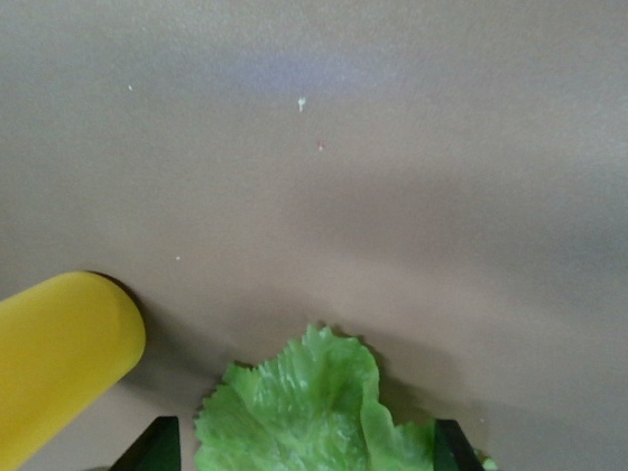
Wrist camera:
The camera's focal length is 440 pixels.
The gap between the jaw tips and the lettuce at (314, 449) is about 0.008 meters.
